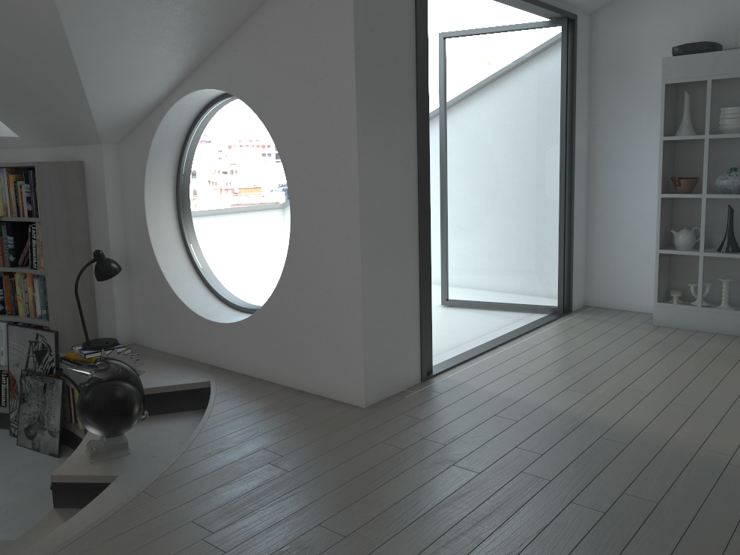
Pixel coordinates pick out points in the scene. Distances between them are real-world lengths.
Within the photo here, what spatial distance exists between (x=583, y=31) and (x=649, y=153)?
1125 mm

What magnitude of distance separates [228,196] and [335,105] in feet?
96.3

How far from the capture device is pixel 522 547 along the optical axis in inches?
89.2

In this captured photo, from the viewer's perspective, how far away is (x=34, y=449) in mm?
4797

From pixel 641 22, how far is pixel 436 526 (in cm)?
446

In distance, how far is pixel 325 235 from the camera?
3557 millimetres

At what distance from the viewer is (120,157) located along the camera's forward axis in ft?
15.5

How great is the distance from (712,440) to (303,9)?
289 cm

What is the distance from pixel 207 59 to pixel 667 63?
325 cm

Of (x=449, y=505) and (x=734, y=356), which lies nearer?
(x=449, y=505)

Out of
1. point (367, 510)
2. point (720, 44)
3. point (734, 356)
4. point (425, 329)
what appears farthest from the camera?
point (720, 44)

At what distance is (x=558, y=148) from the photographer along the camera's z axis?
1030 inches

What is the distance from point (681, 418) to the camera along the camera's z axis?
10.9ft

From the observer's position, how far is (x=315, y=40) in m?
3.39

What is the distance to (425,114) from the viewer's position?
3.79 meters

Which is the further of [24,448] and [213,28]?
[24,448]

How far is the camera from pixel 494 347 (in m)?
4.60

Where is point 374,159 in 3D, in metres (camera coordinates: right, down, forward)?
(0.03, -0.61, 3.44)

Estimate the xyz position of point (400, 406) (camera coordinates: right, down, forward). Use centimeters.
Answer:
(16, 69, 358)

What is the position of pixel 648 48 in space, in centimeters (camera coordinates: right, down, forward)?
(220, -181, 519)

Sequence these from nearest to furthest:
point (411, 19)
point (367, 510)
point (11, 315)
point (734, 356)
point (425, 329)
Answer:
point (367, 510), point (411, 19), point (425, 329), point (734, 356), point (11, 315)

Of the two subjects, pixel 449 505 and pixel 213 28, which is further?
pixel 213 28

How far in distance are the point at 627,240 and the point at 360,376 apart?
307 cm
